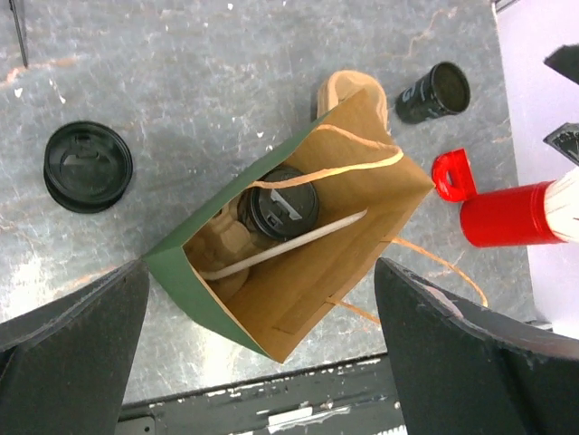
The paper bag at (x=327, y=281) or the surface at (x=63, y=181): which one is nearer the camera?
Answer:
The paper bag at (x=327, y=281).
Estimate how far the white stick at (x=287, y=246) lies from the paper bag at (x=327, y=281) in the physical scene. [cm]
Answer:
12.8 cm.
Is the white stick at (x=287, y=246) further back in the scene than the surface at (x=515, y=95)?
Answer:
Nope.
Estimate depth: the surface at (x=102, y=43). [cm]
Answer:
49.9 cm.
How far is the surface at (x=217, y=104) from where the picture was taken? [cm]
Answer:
56.5 cm.
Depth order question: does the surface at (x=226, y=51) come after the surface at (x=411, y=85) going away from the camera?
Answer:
Nope.
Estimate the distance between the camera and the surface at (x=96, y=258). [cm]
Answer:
46.5 cm.
